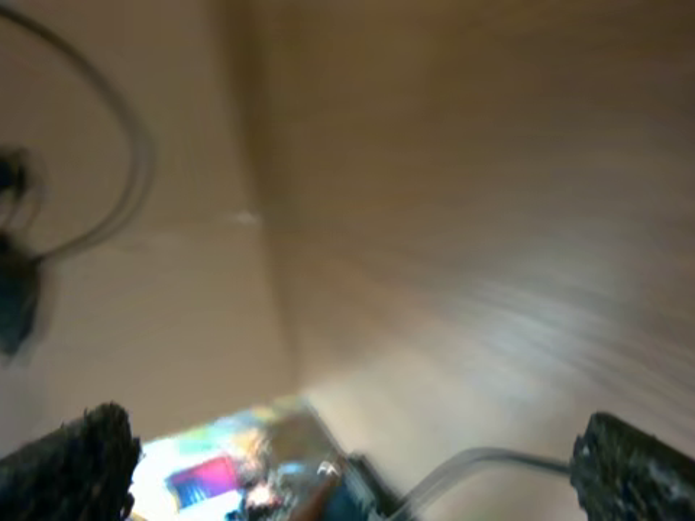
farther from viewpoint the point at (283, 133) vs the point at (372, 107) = the point at (283, 133)
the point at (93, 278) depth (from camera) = 31.0 inches
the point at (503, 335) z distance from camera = 11.4 inches
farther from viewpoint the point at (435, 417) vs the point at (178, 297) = the point at (178, 297)
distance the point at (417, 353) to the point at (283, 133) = 14.9 inches
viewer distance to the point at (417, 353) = 16.4 inches
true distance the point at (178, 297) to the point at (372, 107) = 24.2 inches
